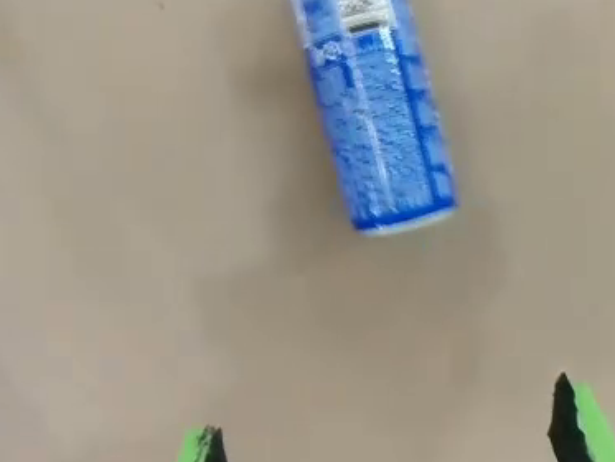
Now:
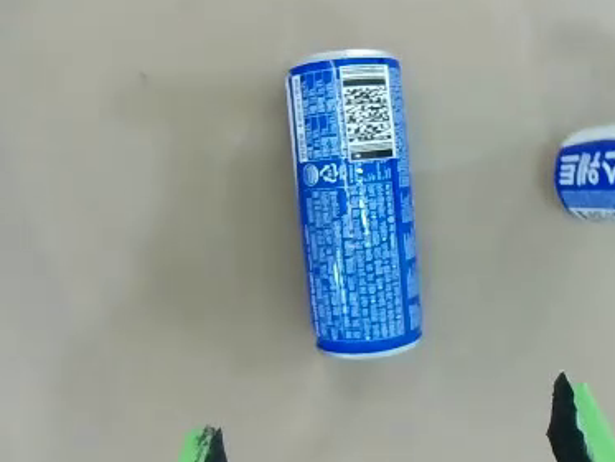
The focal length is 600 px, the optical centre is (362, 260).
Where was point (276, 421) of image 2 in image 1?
[328, 317]
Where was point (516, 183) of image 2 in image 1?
[543, 52]
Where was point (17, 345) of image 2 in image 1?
[74, 269]
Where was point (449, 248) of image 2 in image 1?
[481, 123]
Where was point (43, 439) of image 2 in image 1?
[107, 358]
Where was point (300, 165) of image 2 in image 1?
[306, 51]
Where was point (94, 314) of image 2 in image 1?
[141, 229]
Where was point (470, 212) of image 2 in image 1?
[498, 84]
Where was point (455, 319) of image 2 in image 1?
[500, 195]
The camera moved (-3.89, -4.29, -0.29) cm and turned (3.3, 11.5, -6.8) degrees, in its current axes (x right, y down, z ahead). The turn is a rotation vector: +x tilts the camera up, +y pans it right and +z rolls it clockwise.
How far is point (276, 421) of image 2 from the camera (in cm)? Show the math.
Same point in image 1: (328, 317)
Lens distortion: small
Corrected for the turn = (328, 317) rotated by (-3.3, -11.5, 6.8) degrees = (195, 343)
Parallax in x = 195 - 276 = -81 px
Pixels from centre = 195 - 362 = -167 px
Depth = (focal length * move right - pixels from centre * move ahead) / parallax = (600 * (-3.89) - (-167) * (-0.29)) / (-81) = (-2334 - 48.43) / (-81) = -2382.43 / (-81) = 29.4 cm
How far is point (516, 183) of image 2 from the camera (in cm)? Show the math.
Same point in image 1: (543, 52)
Lens distortion: too large to triangulate
Estimated depth: about 32.1 cm
